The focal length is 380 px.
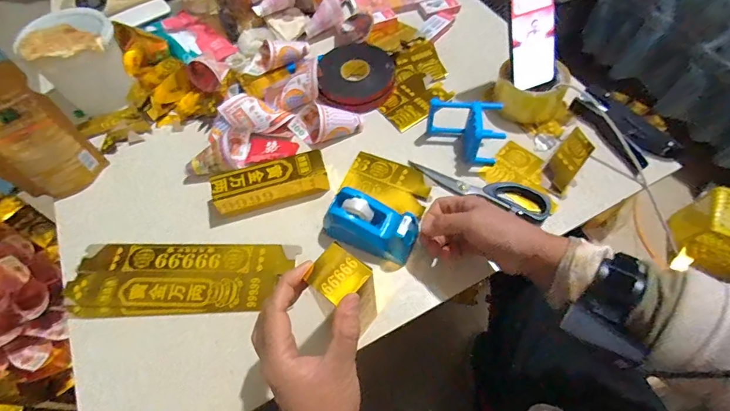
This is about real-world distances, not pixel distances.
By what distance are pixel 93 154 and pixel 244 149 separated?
0.205 meters

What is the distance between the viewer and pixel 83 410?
1.330 feet

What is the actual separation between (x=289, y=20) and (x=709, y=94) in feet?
3.400

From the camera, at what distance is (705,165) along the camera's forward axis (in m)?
1.041

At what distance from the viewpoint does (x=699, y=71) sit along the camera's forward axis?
961mm

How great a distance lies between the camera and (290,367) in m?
0.286

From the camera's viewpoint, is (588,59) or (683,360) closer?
(683,360)

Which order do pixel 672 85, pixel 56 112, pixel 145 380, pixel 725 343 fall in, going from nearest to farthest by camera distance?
pixel 725 343, pixel 145 380, pixel 56 112, pixel 672 85

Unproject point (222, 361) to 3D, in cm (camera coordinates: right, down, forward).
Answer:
(-15.8, 17.3, 42.5)

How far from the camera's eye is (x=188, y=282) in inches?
18.52

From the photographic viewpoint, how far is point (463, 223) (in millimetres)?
392

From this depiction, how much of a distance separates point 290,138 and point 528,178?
1.141ft

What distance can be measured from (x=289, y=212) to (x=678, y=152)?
3.756 ft

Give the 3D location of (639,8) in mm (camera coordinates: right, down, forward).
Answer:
(715, -512, 999)

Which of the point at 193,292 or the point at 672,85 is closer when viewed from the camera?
the point at 193,292

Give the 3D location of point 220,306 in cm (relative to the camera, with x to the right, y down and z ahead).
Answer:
(-17.1, 11.9, 45.5)

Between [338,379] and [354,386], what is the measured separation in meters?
0.016

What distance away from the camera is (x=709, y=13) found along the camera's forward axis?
910 mm

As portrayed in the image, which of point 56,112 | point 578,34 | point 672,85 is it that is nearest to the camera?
point 56,112

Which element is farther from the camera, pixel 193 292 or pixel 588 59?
pixel 588 59

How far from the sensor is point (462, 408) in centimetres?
86.4

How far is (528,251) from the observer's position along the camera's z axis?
36.7cm

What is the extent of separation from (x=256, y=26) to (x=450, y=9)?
0.366m
